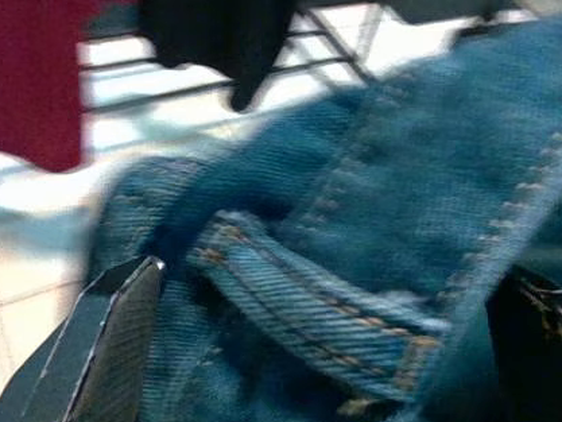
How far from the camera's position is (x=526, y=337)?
88 mm

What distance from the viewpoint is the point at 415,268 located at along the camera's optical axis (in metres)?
0.10

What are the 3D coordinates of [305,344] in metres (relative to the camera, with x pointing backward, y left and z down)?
(-0.097, -0.004, 0.023)

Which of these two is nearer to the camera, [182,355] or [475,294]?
[475,294]

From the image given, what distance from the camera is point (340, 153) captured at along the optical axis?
119mm

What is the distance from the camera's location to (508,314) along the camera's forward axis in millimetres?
93

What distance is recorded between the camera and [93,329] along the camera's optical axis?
8.0 cm

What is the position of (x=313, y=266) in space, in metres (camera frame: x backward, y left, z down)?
(-0.105, -0.006, 0.011)

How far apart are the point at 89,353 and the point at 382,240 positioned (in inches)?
2.12

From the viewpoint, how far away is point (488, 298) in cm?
8.8

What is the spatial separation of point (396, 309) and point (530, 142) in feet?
0.12

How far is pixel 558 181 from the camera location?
9.2 cm

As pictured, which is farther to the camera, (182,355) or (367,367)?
(182,355)

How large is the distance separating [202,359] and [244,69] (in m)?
0.81

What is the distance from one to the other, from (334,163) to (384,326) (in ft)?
0.13

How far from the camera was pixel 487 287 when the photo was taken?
0.09 m

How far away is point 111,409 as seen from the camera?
0.263 feet

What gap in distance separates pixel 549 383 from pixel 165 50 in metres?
0.90

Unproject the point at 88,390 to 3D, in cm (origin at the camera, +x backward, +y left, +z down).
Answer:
(-7.3, 2.5, 2.3)
